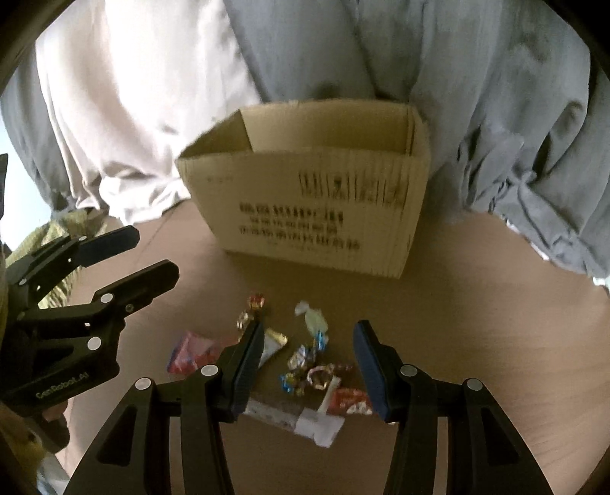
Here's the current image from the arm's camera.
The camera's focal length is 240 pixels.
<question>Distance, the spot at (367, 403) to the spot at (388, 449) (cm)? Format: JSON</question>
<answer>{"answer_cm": 5.3}</answer>
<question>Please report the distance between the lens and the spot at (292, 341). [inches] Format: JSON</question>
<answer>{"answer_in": 8.7}</answer>
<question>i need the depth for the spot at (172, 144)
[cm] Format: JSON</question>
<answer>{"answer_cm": 35.8}</answer>
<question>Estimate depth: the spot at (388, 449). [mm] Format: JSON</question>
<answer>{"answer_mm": 143}</answer>
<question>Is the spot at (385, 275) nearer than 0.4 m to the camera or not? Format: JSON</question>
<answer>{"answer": true}</answer>
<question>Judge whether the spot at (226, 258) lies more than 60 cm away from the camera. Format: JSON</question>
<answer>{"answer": false}</answer>
